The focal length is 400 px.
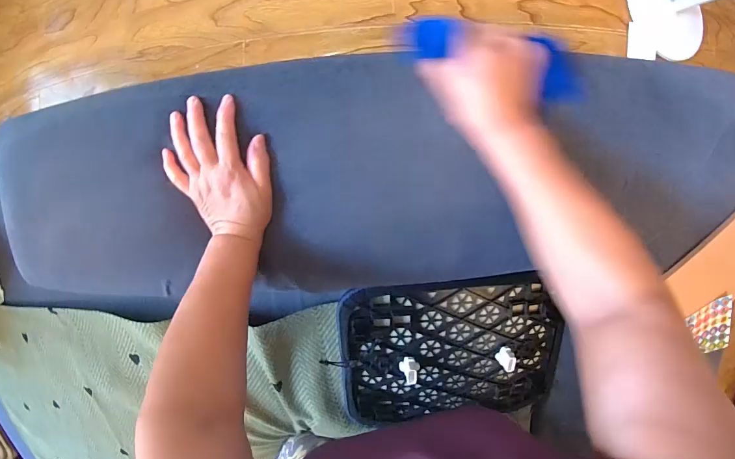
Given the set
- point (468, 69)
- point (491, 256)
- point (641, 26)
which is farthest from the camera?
point (641, 26)

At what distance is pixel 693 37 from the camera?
3.086 feet

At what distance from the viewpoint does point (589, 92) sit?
379 mm

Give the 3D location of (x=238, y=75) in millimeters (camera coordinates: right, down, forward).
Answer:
(-136, -152, 372)

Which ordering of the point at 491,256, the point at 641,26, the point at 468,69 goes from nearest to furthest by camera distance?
the point at 468,69 → the point at 491,256 → the point at 641,26

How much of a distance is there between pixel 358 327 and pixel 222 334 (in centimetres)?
32.4

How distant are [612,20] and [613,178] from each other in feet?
3.13

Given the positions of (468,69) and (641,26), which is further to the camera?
(641,26)

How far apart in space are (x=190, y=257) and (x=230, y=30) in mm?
778

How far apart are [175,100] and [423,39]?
265 mm

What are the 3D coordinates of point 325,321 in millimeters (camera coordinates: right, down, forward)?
(-70, 150, 642)

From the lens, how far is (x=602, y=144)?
0.39m

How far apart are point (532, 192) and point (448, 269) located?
0.15 metres

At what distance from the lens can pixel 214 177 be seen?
0.38m

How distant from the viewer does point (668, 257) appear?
0.42 metres

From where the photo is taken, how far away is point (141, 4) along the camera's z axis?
2.942 ft

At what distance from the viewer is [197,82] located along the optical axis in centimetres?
37.1

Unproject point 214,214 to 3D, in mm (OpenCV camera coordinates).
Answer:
(-164, -12, 402)

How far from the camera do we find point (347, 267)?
1.425ft

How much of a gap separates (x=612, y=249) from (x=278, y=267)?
1.105ft

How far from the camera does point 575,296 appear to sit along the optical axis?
12.16 inches
